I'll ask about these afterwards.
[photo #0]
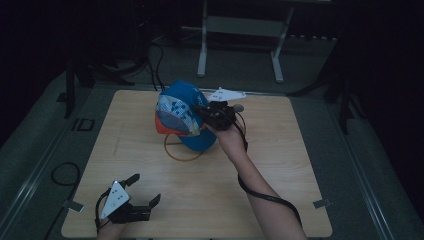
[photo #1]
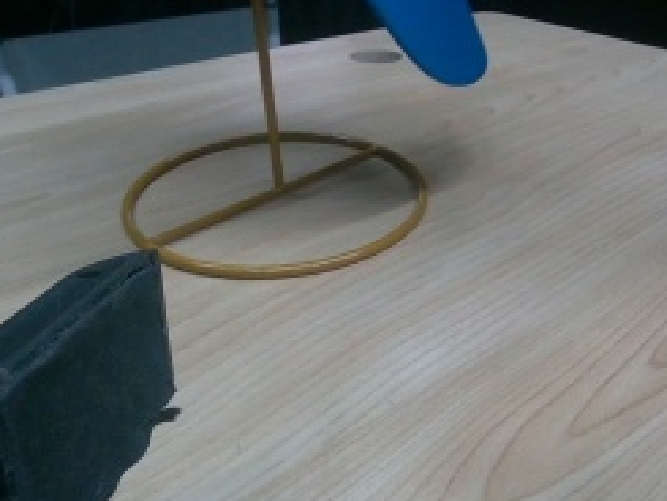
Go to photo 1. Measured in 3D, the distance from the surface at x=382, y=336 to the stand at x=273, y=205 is 0.118 m.
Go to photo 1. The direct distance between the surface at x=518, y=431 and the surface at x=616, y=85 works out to 0.397 m.
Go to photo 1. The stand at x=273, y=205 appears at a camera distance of 0.317 m.
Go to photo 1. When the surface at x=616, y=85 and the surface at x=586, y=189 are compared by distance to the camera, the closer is the surface at x=586, y=189.
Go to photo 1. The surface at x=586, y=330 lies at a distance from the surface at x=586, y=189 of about 0.126 m.
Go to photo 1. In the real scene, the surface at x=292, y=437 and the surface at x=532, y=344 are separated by 0.096 m, point to point.
